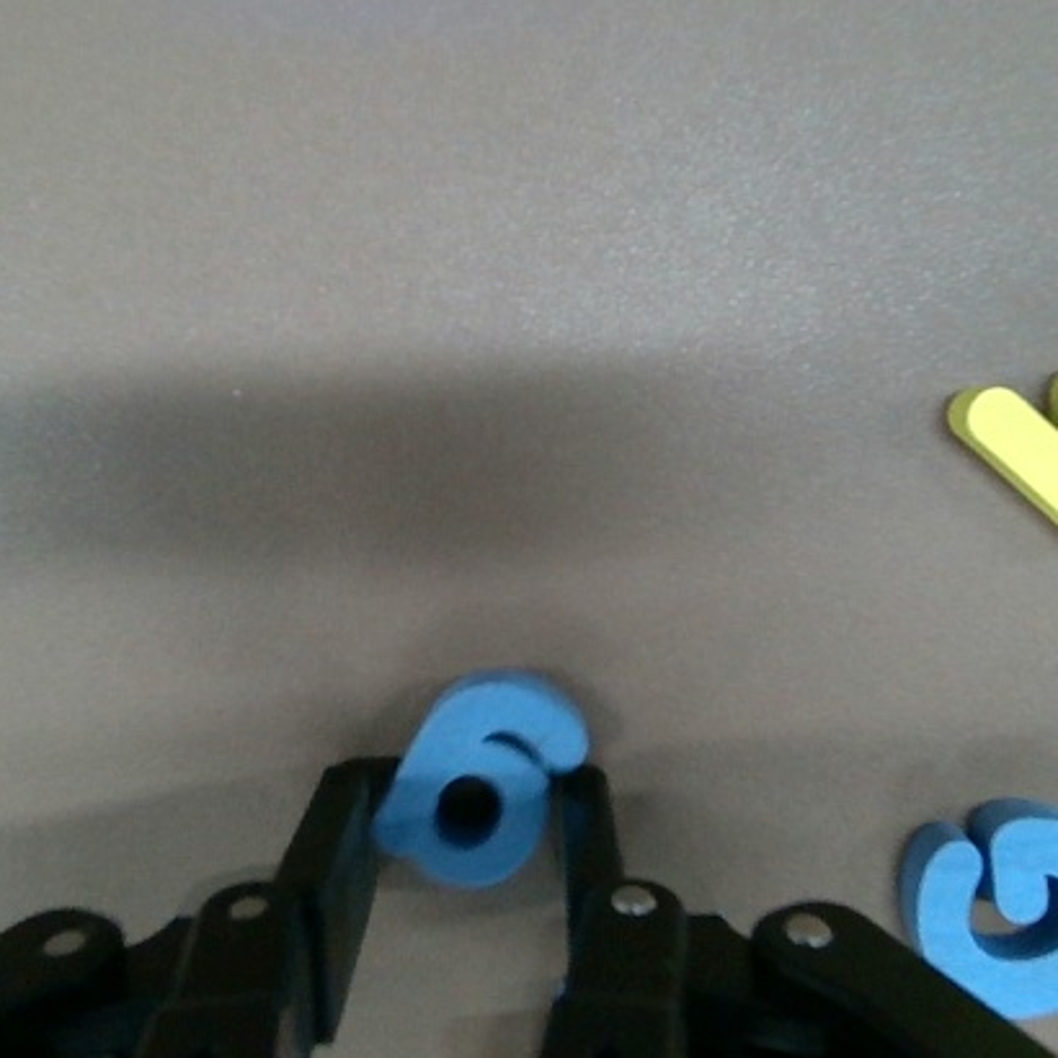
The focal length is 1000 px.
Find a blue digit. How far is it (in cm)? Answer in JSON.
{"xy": [465, 806], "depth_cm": 15.3}
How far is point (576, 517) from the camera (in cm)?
15.0
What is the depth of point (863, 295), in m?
0.15
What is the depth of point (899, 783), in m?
0.15
